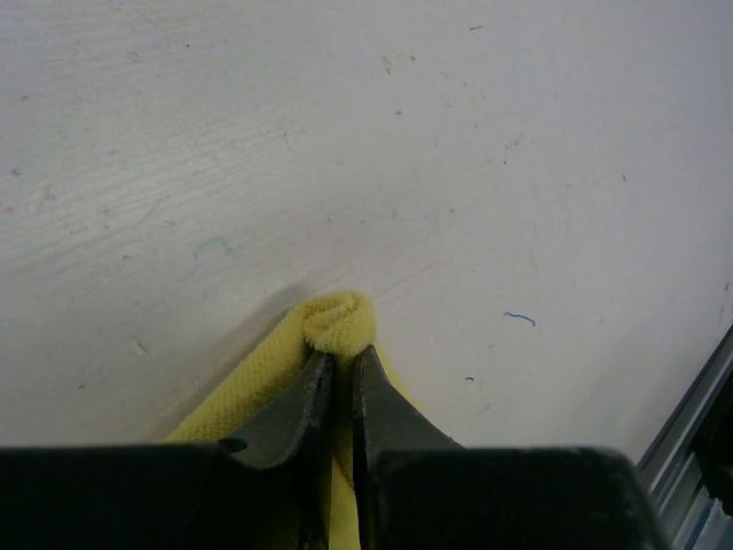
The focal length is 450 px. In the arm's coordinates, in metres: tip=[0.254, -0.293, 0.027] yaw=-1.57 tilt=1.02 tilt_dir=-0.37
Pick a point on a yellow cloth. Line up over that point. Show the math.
Yellow cloth: pixel (335, 323)
Going straight down, the gripper lands at: (325, 348)
Offset right in the picture ≈ -0.007 m, after correcting for the viewing angle (in raw pixels, the point is right of the landing spot)
Offset up in the picture ≈ 0.010 m
Picture right, in the arm's axes = (cos(yaw), sin(yaw)) = (cos(-1.57), sin(-1.57)) = (0.001, -1.000)
Picture up, in the arm's axes = (-sin(yaw), cos(yaw)) = (1.000, 0.001)
Move = offset right × picture right + offset up × picture up = -0.007 × (0.001, -1.000) + 0.010 × (1.000, 0.001) = (0.010, 0.007) m
Goal = tip + move = (0.254, -0.293) + (0.010, 0.007) = (0.264, -0.286) m
Distance to move = √(0.010² + 0.007²) = 0.012 m
Already lined up (within 0.02 m)? 0.012 < 0.02, so yes
